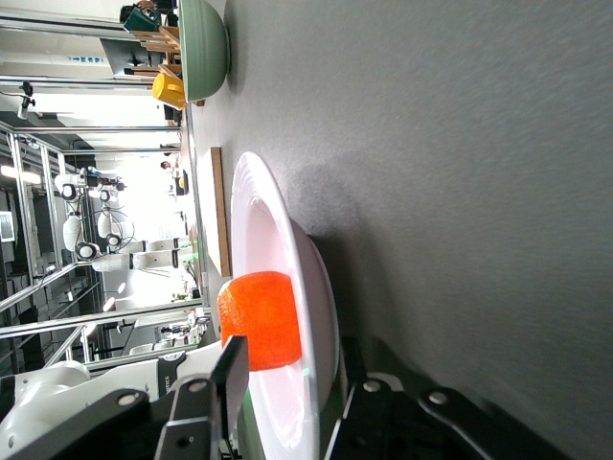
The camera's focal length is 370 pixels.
Relative to the camera, the plate seen at column 278, row 220 sits at a depth of 17.3 cm.
Judging by eye, the point at column 545, row 133 is 8.2 cm from the camera.
The distance from the plate seen at column 278, row 220 to the point at column 475, row 120 is 9.7 cm.
Looking at the point at column 475, row 120 and the point at column 587, row 180, what sits nearer the lens is the point at column 587, row 180.
The point at column 539, row 57 and the point at column 545, row 133 sit about 1.7 cm from each other.
Relative to the camera, the point at column 590, row 304 sits at a depth of 7.6 cm.
Measured from the camera, the point at column 559, row 221 is 8.1 cm away.
The camera sees the point at column 594, row 240 at a depth of 7.4 cm.
